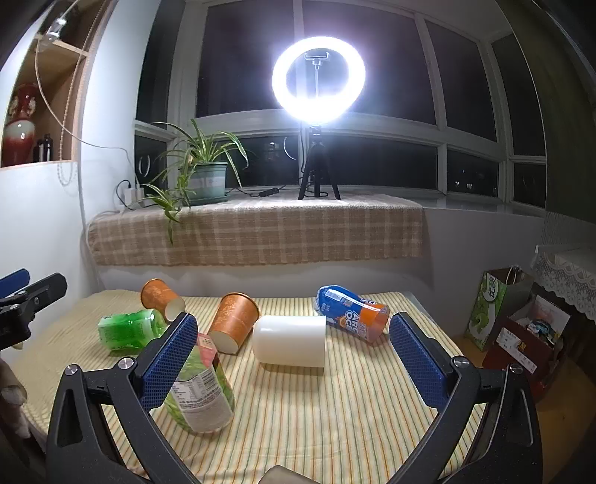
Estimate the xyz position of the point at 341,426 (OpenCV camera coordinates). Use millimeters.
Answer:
(53, 200, 195)

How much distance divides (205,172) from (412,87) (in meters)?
1.38

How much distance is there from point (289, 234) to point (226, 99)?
1.06m

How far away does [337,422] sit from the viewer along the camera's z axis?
200mm

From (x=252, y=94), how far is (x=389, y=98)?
81.9 cm

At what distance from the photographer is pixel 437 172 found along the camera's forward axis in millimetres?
1217

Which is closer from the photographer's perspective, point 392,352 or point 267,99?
point 392,352

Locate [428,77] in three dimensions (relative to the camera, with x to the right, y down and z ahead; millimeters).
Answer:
(913, -1142, 1017)

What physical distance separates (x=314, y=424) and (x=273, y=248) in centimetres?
36.9

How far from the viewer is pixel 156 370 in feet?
0.21

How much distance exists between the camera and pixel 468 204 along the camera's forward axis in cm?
117.3

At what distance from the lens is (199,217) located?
0.48 meters

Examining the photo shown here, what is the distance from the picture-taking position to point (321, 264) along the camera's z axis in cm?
52.1

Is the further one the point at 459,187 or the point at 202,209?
the point at 459,187

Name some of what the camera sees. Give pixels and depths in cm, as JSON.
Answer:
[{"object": "orange patterned paper cup", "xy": [234, 323], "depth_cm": 31.8}, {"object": "yellow striped cloth", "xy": [335, 417], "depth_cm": 20.7}, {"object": "plain white plastic cup", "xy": [289, 345], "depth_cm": 26.9}, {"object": "fruit label", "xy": [201, 391], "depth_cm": 16.8}, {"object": "green plastic bottle", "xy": [129, 330], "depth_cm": 27.5}]

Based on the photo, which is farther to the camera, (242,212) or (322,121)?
(322,121)

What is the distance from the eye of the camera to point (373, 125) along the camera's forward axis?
112.8 cm

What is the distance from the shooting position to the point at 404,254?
20.04 inches
